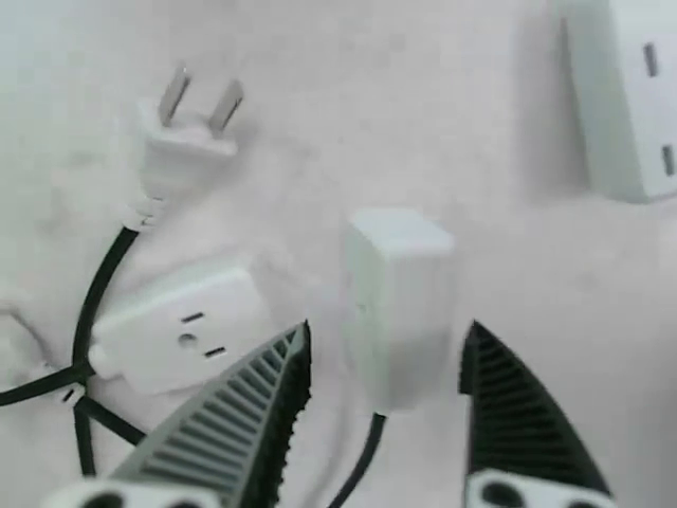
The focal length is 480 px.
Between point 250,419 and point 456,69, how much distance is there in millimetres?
90

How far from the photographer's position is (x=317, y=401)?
0.155 metres

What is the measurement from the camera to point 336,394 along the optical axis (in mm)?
154

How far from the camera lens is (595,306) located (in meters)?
0.140

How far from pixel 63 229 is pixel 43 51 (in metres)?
0.045

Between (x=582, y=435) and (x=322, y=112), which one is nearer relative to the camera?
(x=322, y=112)

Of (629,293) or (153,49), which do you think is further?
(629,293)

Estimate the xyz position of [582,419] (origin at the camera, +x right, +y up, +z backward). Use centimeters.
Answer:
(8.3, -5.6, -15.8)

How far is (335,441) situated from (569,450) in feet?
0.294

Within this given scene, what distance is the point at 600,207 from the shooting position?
12.7 cm

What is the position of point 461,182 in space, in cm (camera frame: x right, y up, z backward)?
(3.4, 1.7, -12.4)

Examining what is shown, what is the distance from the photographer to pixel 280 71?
0.113 metres

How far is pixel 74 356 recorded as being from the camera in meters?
0.147

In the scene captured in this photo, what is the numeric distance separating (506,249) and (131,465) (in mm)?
103

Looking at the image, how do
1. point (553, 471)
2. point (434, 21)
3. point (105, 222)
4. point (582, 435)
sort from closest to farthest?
point (553, 471) < point (434, 21) < point (105, 222) < point (582, 435)

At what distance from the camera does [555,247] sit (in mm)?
132

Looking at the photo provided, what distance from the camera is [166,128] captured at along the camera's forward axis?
11.8cm
